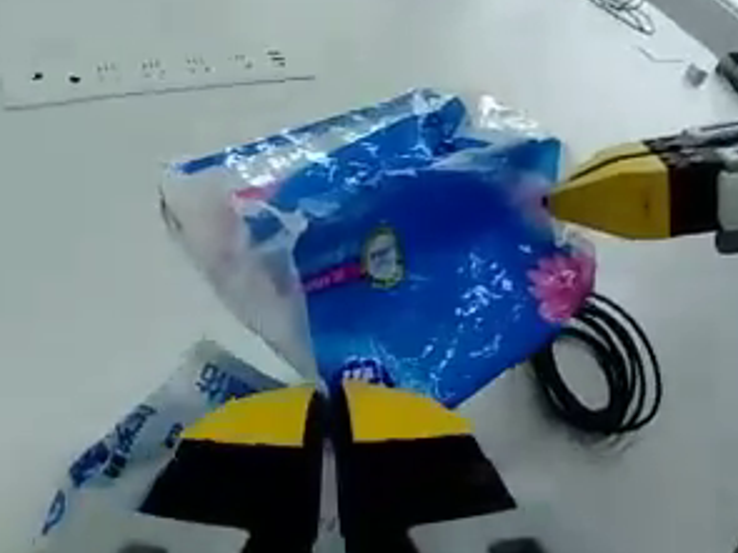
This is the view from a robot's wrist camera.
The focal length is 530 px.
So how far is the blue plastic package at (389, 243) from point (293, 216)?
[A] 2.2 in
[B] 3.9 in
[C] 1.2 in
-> [C]
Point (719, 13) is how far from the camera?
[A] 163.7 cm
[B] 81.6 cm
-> [A]
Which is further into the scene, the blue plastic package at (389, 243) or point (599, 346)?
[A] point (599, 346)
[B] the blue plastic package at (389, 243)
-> [A]
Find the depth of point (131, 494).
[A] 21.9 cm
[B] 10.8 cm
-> [A]
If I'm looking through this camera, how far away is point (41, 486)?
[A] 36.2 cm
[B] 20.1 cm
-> [B]
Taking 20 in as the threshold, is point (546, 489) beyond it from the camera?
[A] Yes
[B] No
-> [B]
